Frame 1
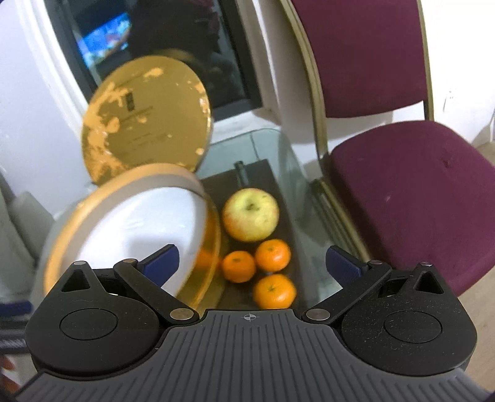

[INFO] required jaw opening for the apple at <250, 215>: 3.2 inches.
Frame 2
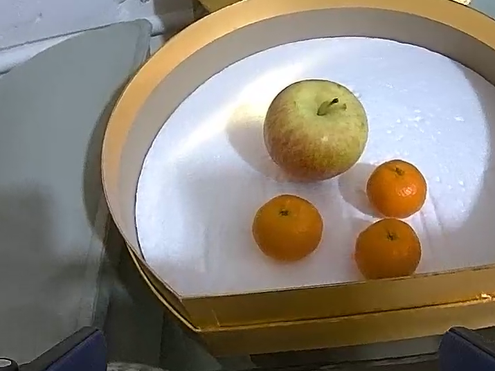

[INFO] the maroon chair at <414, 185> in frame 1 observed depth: 13.3 inches.
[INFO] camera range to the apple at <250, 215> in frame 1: 12.2 inches.
